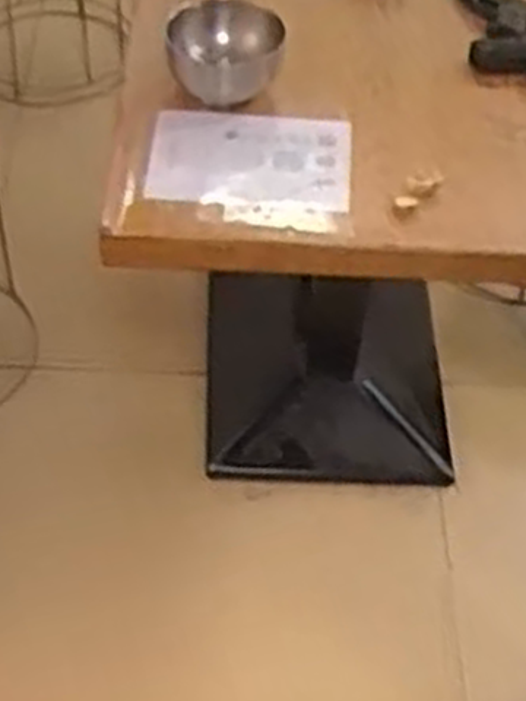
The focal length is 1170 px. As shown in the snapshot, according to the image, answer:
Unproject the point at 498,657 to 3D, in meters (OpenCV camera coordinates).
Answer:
(0.336, 0.439, 1.671)

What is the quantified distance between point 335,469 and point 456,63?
2.297 feet

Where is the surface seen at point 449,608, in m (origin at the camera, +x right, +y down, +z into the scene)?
(0.274, 0.380, 1.727)

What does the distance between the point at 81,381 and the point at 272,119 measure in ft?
2.618

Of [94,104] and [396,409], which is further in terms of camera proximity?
[94,104]

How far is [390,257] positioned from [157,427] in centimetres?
81.3

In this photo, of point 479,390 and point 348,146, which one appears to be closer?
point 348,146

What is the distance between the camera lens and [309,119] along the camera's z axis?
4.184 feet

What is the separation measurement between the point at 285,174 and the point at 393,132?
15.9 cm

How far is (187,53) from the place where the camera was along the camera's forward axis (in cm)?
125.3

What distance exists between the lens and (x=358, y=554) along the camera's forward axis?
1777 millimetres

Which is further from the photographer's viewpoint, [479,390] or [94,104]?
[94,104]

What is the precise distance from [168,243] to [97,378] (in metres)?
0.828

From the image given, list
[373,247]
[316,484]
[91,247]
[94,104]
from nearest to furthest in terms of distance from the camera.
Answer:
[373,247]
[316,484]
[91,247]
[94,104]

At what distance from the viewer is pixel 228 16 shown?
1285mm

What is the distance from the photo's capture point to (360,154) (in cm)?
126.4

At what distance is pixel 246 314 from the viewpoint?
1.849m

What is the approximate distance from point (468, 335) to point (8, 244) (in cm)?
82.5

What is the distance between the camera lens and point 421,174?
1.220m

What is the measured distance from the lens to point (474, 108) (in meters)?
1.328

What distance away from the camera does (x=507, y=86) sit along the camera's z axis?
52.91 inches

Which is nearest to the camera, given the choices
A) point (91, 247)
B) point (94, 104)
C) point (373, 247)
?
point (373, 247)

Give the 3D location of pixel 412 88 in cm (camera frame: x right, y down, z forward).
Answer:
(16.4, -28.8, 135.0)
